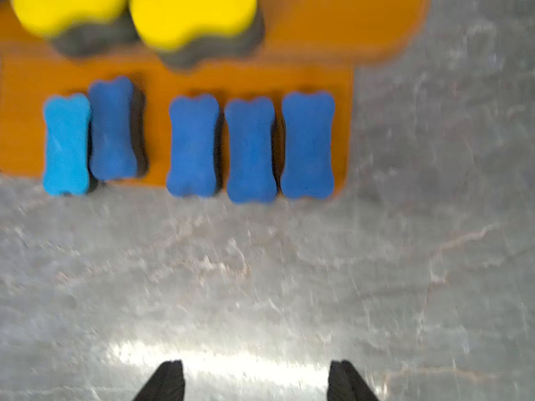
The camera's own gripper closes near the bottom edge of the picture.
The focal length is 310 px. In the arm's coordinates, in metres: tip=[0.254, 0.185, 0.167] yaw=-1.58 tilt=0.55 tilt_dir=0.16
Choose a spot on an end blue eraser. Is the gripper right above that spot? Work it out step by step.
End blue eraser: at (307, 145)
Going straight down, the gripper lands at: (273, 288)
Gap right in the picture ~ 0.024 m
Gap up in the picture ~ 0.098 m
Picture right, in the arm's axes = (cos(yaw), sin(yaw)) = (cos(-1.58), sin(-1.58)) = (-0.009, -1.000)
Picture up, in the arm's axes = (-sin(yaw), cos(yaw)) = (1.000, -0.009)
Move = gap right * picture right + gap up * picture up = 0.024 * (-0.009, -1.000) + 0.098 * (1.000, -0.009) = (0.098, -0.025) m
New position = tip + move = (0.254, 0.185) + (0.098, -0.025) = (0.352, 0.160) m
Length of the move = sqrt(0.098**2 + (-0.025)**2) = 0.101 m
Lined up (within 0.02 m)? 0.101 >= 0.02, so no
